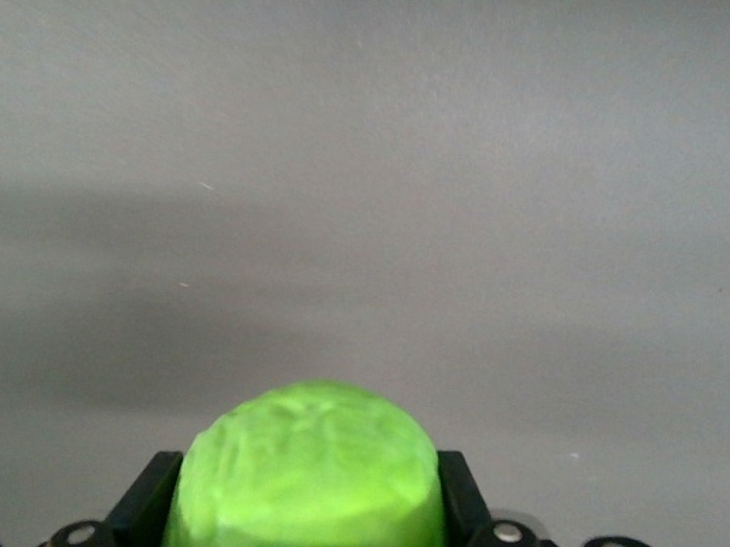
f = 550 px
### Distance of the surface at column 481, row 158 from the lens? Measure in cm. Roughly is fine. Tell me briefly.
Depth: 32 centimetres.

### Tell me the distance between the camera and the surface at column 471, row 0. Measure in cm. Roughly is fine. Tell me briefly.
30 centimetres, roughly.

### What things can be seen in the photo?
A rounded bright green object, black gripper parts with metal fasteners, and a grey surface with a few tiny specks are in view.

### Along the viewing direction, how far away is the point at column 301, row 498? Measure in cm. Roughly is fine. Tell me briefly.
Depth: 12 centimetres.

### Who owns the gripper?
The photo can't tell.

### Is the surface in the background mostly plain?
Yes, the background surface is mostly plain.

